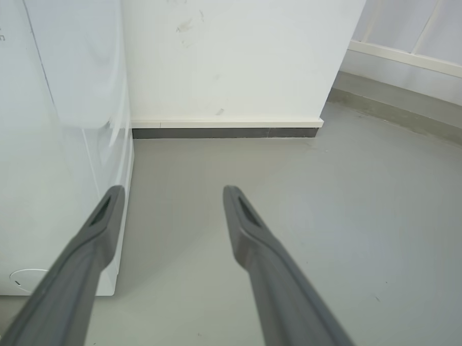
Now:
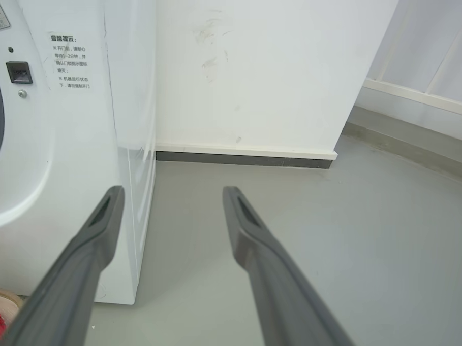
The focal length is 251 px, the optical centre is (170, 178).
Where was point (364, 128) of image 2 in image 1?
[349, 93]
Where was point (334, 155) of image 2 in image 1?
[320, 122]
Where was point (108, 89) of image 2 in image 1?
[32, 41]
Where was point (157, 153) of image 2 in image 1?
[133, 131]
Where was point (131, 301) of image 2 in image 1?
[111, 292]
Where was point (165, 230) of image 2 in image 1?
[146, 212]
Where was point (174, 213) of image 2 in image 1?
[155, 194]
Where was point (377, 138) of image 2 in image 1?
[363, 103]
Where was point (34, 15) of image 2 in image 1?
out of view
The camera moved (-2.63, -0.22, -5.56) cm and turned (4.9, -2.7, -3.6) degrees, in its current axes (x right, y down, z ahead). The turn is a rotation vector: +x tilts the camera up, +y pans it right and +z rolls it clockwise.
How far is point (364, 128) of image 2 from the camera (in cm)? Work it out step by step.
Match in image 1: (349, 93)
Lens distortion: small
Corrected for the turn = (349, 93) rotated by (-4.9, 2.7, 3.6) degrees = (367, 126)
Parallax in x = 367 - 364 = 3 px, too small to triangulate
Depth by eye ≈ 118.6 cm
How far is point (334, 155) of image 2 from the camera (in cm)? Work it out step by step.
Match in image 1: (320, 122)
Lens distortion: small
Corrected for the turn = (320, 122) rotated by (-4.9, 2.7, 3.6) degrees = (337, 153)
Parallax in x = 337 - 334 = 3 px, too small to triangulate
Depth by eye ≈ 95.2 cm
